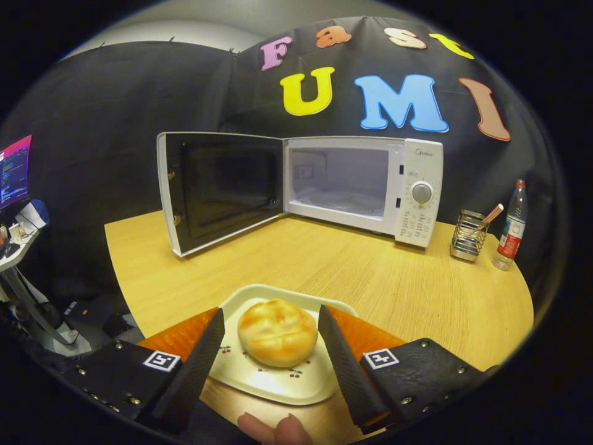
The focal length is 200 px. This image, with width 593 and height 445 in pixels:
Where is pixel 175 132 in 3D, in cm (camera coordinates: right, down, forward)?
(-17.4, -15.8, 23.4)

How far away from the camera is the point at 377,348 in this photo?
0.077 metres

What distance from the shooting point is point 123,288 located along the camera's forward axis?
0.217 meters

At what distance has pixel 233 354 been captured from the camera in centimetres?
14.4

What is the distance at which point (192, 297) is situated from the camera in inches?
9.15

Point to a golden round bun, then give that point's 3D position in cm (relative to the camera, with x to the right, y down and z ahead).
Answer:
(277, 332), at (-1.2, 9.6, 13.3)

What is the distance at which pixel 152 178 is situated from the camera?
0.826m

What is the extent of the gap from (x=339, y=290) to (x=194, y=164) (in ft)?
1.032

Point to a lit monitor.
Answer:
[4, 175]

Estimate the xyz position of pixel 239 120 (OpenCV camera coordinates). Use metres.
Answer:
(-0.311, -0.684, 1.005)

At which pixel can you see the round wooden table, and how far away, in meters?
(365, 278), 0.285 meters

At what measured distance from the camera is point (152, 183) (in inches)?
32.78

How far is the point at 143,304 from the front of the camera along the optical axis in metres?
0.197

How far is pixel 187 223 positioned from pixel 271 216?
0.834 feet

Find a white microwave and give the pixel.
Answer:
(363, 185)

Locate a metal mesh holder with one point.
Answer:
(469, 235)

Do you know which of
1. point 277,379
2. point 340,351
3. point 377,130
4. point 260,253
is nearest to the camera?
point 340,351

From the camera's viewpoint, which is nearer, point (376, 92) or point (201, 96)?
point (376, 92)

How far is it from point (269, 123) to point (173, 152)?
803 millimetres

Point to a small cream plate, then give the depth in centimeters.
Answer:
[272, 377], 12.1 centimeters

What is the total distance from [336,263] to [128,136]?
1.115 metres

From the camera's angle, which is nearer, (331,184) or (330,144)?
(330,144)

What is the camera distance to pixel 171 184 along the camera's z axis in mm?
262
